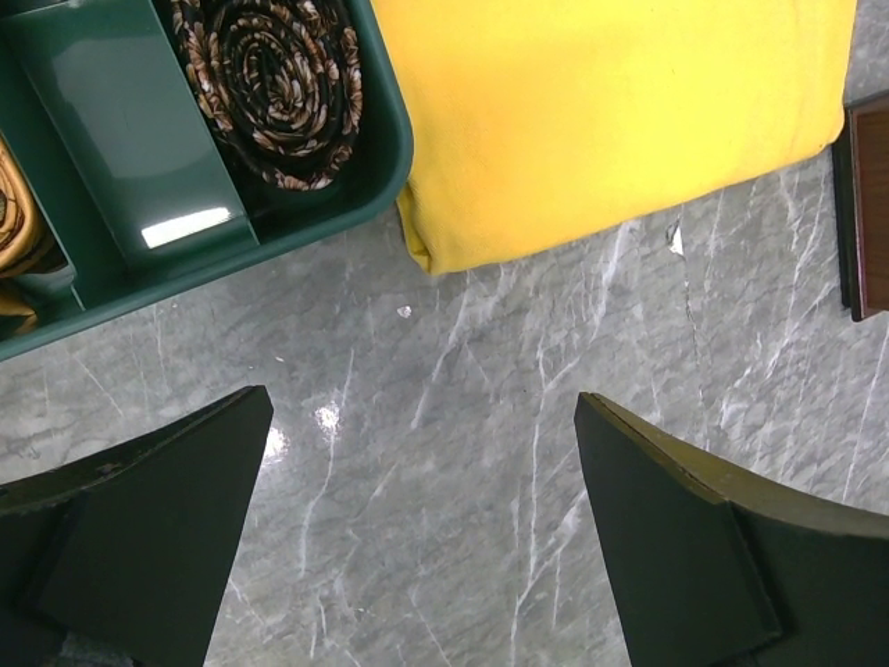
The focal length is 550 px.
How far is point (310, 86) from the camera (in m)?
0.210
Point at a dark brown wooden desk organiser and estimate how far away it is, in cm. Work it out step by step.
Pixel: (863, 145)
Edge pixels: (860, 102), (860, 320)
Apparent size = 320 - 102 = 218 px
Actual size ≈ 14.3 cm
Distance = focal length × actual size / apparent size = 550 × 14.3 / 218 = 36.1 cm
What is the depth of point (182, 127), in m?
0.239
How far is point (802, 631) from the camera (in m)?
0.059
